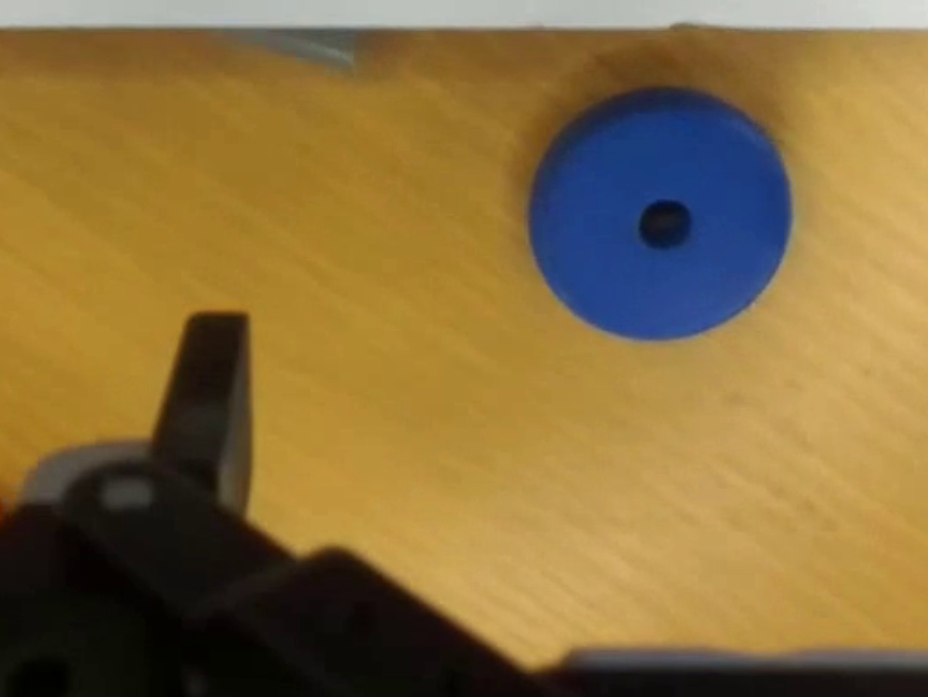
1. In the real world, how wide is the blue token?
0.038 m wide.
